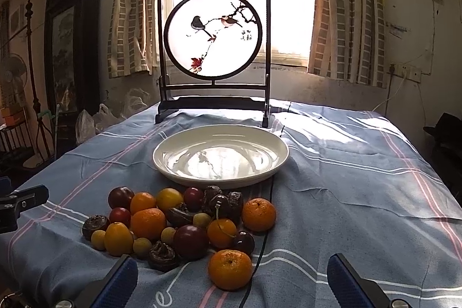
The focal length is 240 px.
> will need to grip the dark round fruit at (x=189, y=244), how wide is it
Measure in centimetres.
About 3.9 centimetres.
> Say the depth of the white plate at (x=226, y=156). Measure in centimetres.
About 46.9 centimetres.
